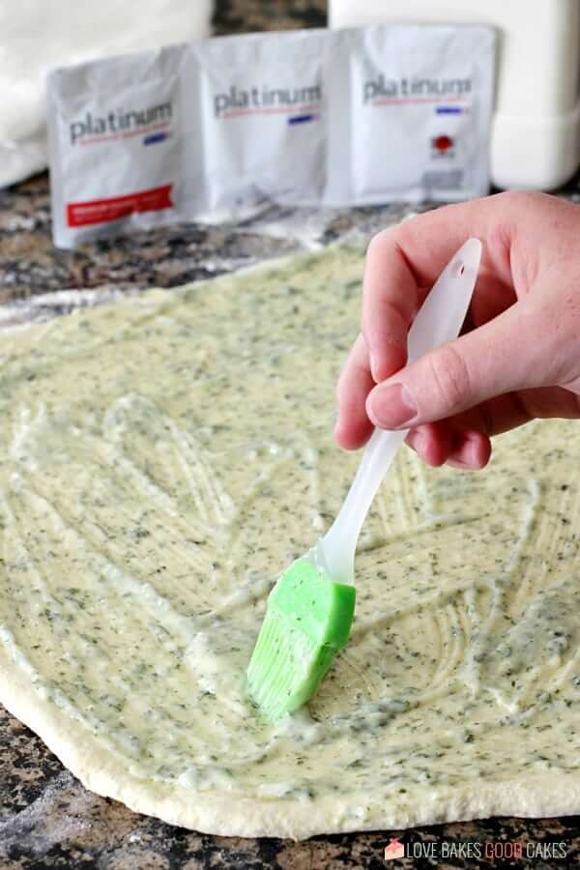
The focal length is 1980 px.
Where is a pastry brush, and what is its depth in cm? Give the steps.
Pixel: (333, 560)
Edge pixels: (267, 714), (476, 239)
Size in the image = √((476 - 267)² + (714 - 239)²) = 519 px
Real size ≈ 17.0 cm
Depth = focal length · real size / size in the image = 1980 · 17.0 / 519 = 64.9 cm
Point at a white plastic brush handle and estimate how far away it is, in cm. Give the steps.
Pixel: (383, 442)
Edge pixels: (328, 572), (476, 239)
Size in the image = √((476 - 328)² + (572 - 239)²) = 364 px
Real size ≈ 12.0 cm
Depth = focal length · real size / size in the image = 1980 · 12.0 / 364 = 65.3 cm
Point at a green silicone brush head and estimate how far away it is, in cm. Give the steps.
Pixel: (298, 638)
Edge pixels: (267, 717), (325, 574)
Size in the image = √((325 - 267)² + (717 - 574)²) = 154 px
Real size ≈ 5.0 cm
Depth = focal length · real size / size in the image = 1980 · 5.0 / 154 = 64.3 cm
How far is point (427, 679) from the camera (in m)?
0.665
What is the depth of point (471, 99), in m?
0.965
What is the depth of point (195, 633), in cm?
68.3
